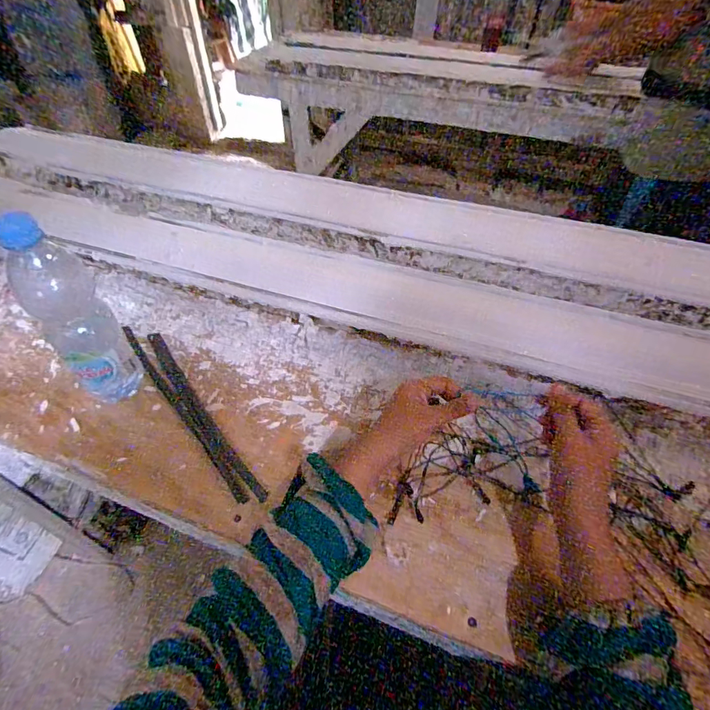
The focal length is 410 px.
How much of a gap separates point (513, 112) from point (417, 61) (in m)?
0.397

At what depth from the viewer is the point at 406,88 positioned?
132.3 centimetres

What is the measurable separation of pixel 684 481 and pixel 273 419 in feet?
1.486

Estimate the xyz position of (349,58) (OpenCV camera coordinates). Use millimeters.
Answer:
(-22, -1015, 1365)

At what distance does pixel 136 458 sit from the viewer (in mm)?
470

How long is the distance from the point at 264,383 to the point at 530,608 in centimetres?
35.9

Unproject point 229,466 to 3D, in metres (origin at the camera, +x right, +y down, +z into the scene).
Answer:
(-0.140, 0.122, 0.458)

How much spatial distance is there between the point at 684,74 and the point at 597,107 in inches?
12.95

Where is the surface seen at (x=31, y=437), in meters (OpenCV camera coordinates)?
(-0.385, 0.098, 0.481)

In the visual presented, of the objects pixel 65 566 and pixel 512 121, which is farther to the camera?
pixel 512 121

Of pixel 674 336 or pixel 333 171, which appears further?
pixel 333 171

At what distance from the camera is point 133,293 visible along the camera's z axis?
61.4 cm

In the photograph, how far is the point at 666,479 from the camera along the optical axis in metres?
0.463

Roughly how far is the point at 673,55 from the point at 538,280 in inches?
30.34

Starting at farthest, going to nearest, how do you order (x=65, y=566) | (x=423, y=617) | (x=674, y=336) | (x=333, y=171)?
(x=333, y=171), (x=65, y=566), (x=674, y=336), (x=423, y=617)

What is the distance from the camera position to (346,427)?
1.613ft

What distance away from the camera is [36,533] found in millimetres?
1179

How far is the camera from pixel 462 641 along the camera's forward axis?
37.3 cm

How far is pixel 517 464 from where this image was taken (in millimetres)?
466

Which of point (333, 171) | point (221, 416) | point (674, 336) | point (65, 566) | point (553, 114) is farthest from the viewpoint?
point (333, 171)

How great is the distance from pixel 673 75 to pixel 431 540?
1.157 m

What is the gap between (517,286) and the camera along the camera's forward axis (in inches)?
25.47

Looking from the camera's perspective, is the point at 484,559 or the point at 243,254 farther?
the point at 243,254
